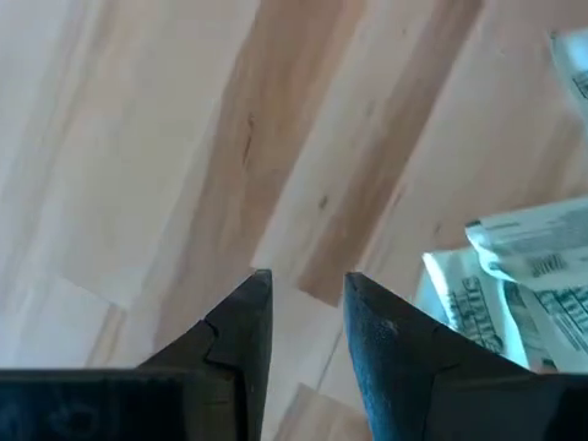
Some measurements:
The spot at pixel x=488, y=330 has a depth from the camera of 17 centimeters.
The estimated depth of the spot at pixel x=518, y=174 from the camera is 17 centimeters.
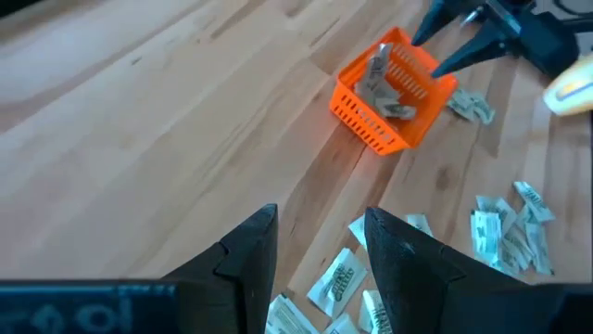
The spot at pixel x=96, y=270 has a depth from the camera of 23 centimeters.
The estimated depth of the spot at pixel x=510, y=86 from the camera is 53 centimeters.
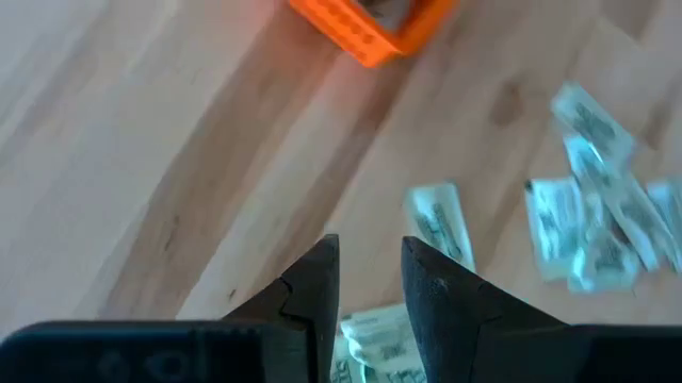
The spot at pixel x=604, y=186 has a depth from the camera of 23 centimeters.
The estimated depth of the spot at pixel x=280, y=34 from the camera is 20 centimeters.
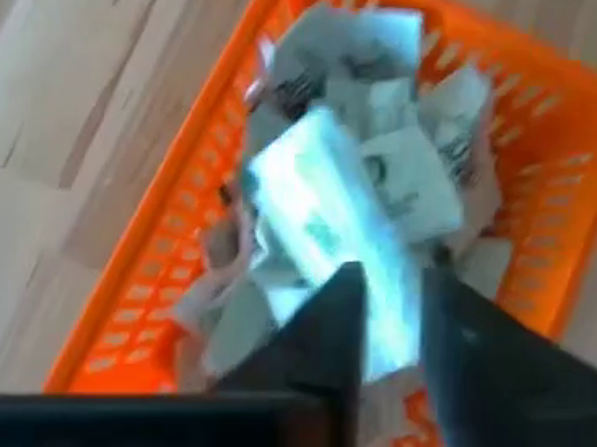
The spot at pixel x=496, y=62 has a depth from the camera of 15 centimeters.
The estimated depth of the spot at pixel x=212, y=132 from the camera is 14 centimeters.
